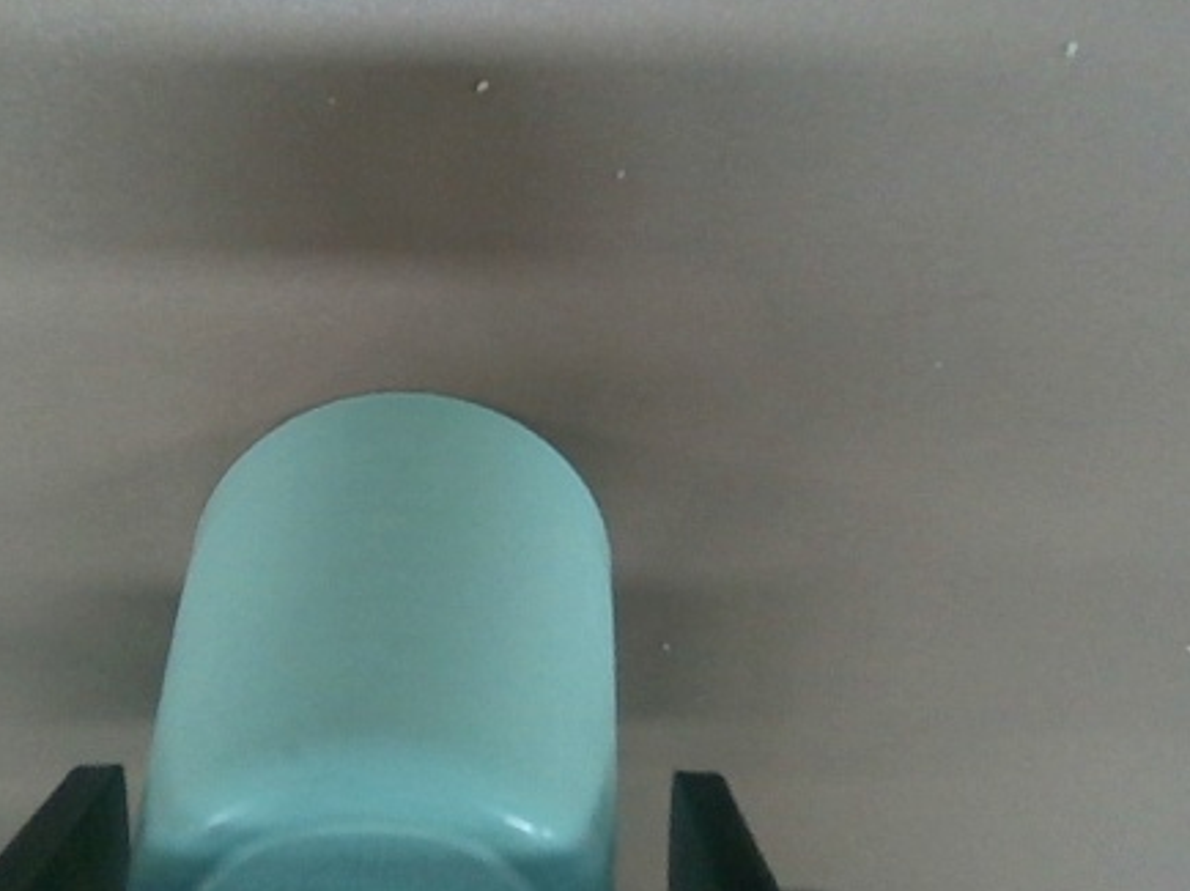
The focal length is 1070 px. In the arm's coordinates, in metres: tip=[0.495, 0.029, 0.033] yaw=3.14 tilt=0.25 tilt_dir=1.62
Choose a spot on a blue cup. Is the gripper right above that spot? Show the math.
Blue cup: at (371, 870)
Going straight down, the gripper lands at: (408, 809)
Gap right in the picture ≈ -0.001 m
Gap up in the picture ≈ 0.030 m (as if seen from straight overhead; perspective puts the point's pixel below the landing spot)
Picture right, in the arm's axes = (cos(yaw), sin(yaw)) = (cos(3.14), sin(3.14)) = (-1.000, 0.002)
Picture up, in the arm's axes = (-sin(yaw), cos(yaw)) = (-0.002, -1.000)
Move = gap right * picture right + gap up * picture up = -0.001 * (-1.000, 0.002) + 0.030 * (-0.002, -1.000) = (0.001, -0.030) m
Target = tip + move = (0.495, 0.029) + (0.001, -0.030) = (0.496, -0.001) m
Length of the move = sqrt(0.001^2 + (-0.030)^2) = 0.030 m
Lined up (within 0.02 m)? 0.030 >= 0.02, so no
